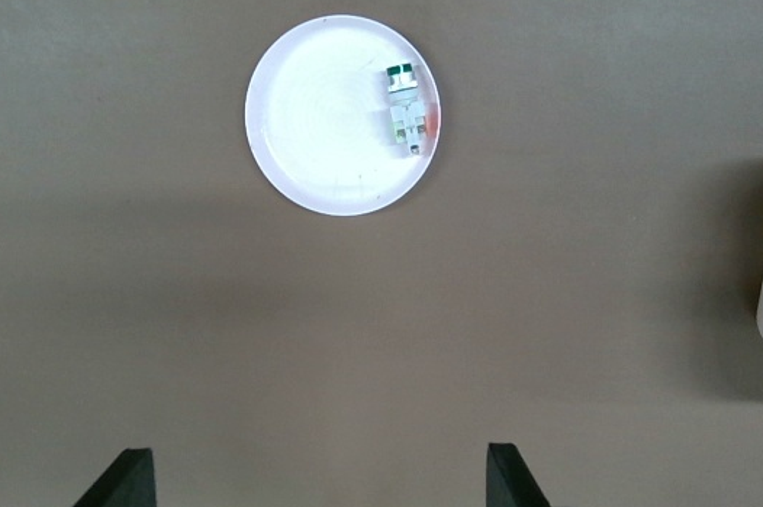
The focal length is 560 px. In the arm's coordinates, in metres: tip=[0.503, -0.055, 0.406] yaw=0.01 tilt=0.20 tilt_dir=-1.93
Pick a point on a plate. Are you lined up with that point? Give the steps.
Plate: at (324, 145)
Going straight down, the gripper lands at: (378, 196)
Gap right in the image ~ -0.053 m
Gap up in the image ~ 0.051 m
Image right, in the arm's axes = (cos(yaw), sin(yaw)) = (cos(0.01), sin(0.01)) = (1.000, 0.010)
Image up, in the arm's axes = (-sin(yaw), cos(yaw)) = (-0.010, 1.000)
Move = gap right * image right + gap up * image up = -0.053 * (1.000, 0.010) + 0.051 * (-0.010, 1.000) = (-0.054, 0.050) m
New position = tip + move = (0.503, -0.055) + (-0.054, 0.050) = (0.449, -0.005) m
Distance to move = sqrt((-0.054)**2 + 0.050**2) = 0.074 m
Lined up (within 0.02 m)? 0.074 >= 0.02, so no
